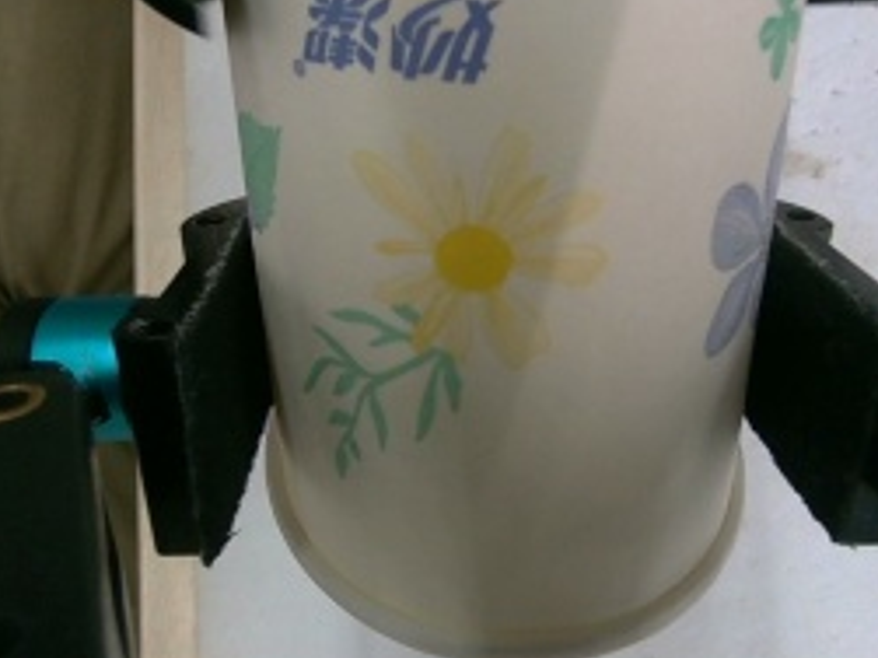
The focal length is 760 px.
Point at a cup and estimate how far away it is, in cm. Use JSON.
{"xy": [512, 33], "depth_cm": 6.5}
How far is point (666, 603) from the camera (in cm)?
9.6
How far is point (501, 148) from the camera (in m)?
0.070
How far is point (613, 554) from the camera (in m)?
0.089
